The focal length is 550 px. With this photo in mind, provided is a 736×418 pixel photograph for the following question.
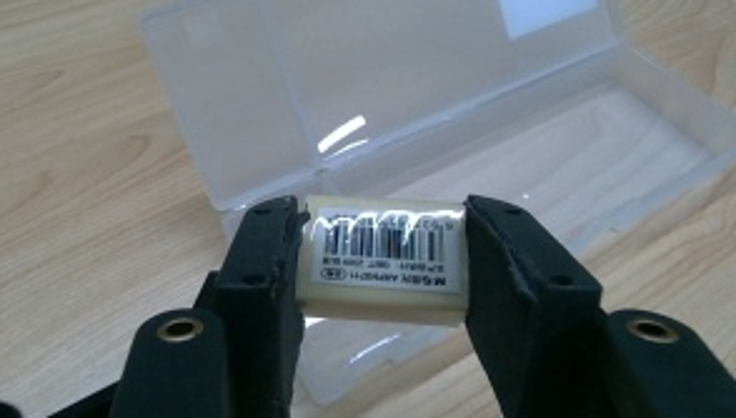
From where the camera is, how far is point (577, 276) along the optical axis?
0.076 metres

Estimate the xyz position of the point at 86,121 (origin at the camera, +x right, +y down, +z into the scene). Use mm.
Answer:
(-127, -39, 235)

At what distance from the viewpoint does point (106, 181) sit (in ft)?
0.709

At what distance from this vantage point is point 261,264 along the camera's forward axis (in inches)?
3.11

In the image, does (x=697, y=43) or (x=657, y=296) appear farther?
(x=697, y=43)

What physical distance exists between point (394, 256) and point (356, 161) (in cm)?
12.4

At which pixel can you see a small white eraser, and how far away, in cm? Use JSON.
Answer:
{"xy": [381, 261], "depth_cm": 9.1}

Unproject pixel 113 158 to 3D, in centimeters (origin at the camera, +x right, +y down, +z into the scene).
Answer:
(-10.8, -2.1, 22.4)

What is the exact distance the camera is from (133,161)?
223mm

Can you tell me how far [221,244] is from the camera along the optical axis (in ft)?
0.669

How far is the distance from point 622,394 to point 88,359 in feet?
0.539

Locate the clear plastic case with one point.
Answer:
(449, 98)

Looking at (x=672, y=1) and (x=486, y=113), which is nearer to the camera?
(x=486, y=113)

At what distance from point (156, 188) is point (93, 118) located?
0.174ft

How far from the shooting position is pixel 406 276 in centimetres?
9.1

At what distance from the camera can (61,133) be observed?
229mm

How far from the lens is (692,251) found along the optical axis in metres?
0.224

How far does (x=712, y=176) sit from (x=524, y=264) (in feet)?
0.706

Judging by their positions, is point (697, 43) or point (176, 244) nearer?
point (176, 244)
